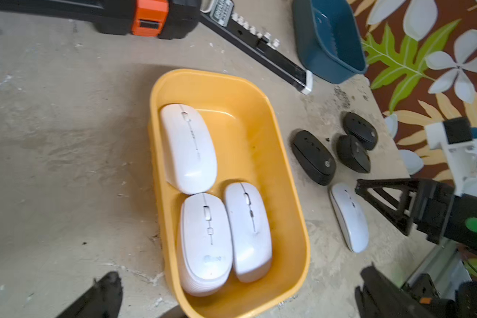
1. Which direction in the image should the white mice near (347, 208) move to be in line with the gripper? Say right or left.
left
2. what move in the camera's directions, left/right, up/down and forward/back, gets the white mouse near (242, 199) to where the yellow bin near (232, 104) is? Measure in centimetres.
1.5 to the left, then 11.8 up, then 4.8 forward
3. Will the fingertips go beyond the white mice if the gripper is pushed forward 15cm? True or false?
False.
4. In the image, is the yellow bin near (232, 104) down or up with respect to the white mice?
up
